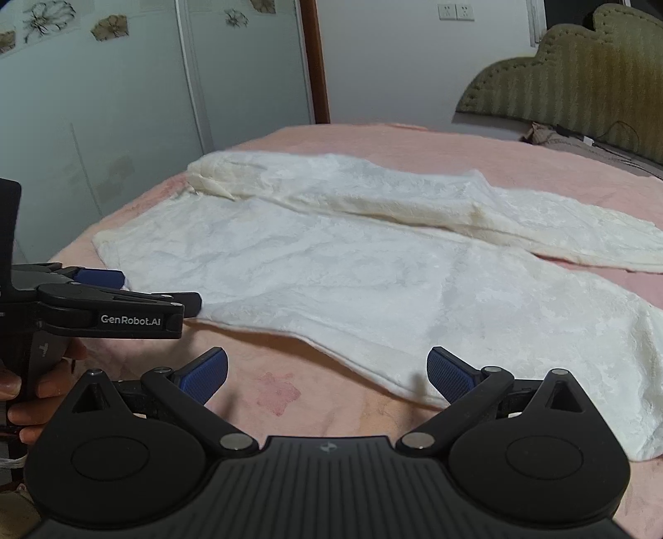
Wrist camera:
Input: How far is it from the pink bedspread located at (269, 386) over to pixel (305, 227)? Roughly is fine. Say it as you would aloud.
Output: Two hundred seven millimetres.
